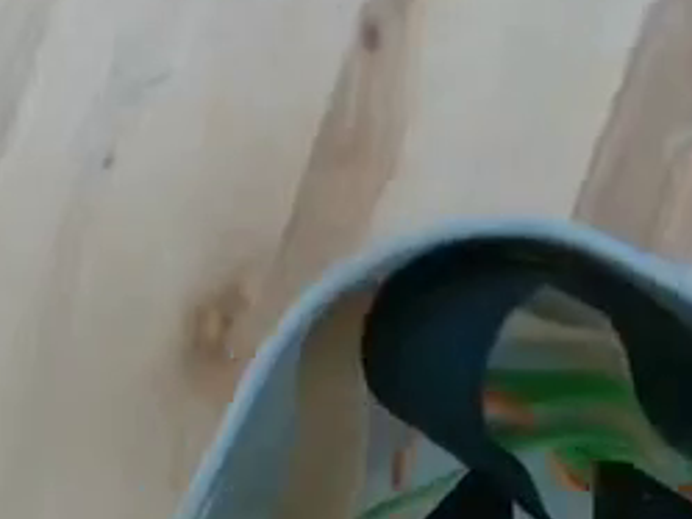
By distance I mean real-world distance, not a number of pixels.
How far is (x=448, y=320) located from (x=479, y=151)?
0.100 ft

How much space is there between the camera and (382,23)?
0.156 meters

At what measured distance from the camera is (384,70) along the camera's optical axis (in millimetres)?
156

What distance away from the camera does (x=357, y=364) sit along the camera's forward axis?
0.522 feet

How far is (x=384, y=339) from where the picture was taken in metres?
0.155

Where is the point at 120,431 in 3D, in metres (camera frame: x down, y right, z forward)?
(0.030, -0.038, 0.158)

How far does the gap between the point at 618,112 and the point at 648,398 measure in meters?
0.052

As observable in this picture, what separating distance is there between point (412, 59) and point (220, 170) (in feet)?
0.123

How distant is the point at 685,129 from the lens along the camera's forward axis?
0.527 feet

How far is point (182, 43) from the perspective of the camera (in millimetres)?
154

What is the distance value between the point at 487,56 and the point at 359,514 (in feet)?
0.277

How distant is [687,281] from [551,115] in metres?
0.039

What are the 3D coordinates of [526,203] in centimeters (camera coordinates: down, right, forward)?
(-1.0, 3.3, 15.9)

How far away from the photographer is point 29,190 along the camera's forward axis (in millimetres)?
154

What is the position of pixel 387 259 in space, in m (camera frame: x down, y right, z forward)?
(0.000, 0.008, 0.158)

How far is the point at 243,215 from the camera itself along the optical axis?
0.514ft

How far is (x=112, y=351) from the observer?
6.18 inches
